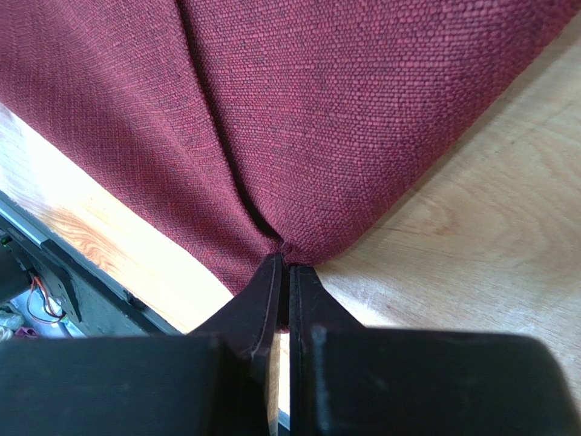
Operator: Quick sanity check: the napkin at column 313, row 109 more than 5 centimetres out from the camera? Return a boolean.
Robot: True
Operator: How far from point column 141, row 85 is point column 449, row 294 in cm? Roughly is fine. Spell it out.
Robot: Thirteen centimetres.
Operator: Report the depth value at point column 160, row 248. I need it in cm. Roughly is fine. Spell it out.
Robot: Twenty-three centimetres.
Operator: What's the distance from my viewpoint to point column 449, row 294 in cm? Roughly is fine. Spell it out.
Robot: Twelve centimetres.
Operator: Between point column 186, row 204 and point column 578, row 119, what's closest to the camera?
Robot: Point column 578, row 119.
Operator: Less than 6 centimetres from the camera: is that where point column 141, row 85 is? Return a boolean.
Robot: False
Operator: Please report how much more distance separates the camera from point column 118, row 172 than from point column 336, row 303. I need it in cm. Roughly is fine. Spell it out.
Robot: Eight centimetres.
